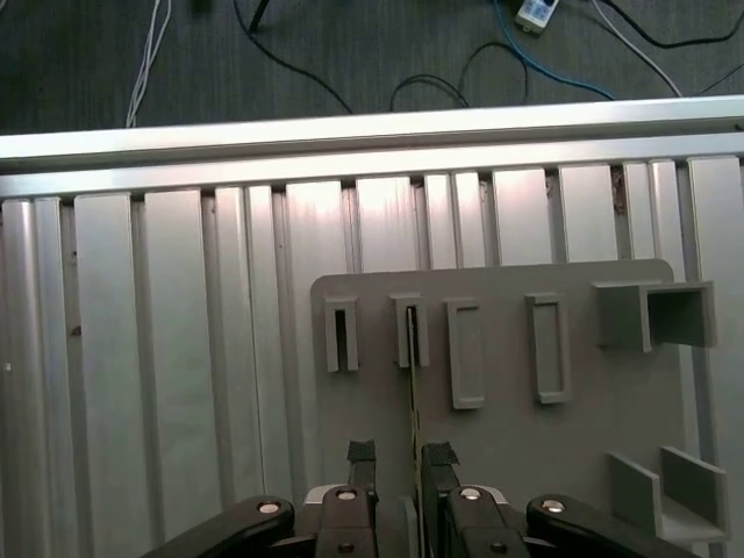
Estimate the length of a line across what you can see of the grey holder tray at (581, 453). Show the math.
True span ≈ 20.5 cm
Edges: (320, 419), (681, 401)
Apparent span = √((681 − 320)² + (419 − 401)²) = 361 px
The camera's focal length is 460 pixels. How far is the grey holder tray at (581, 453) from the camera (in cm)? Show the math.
Distance = focal length × true span / apparent span = 460 × 20.5 / 361 = 26.1 cm
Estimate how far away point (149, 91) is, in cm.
109.9
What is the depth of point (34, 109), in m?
1.09
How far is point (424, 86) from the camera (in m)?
1.12
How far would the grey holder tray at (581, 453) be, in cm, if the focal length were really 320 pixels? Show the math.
Distance = focal length × true span / apparent span = 320 × 20.5 / 361 = 18.2 cm
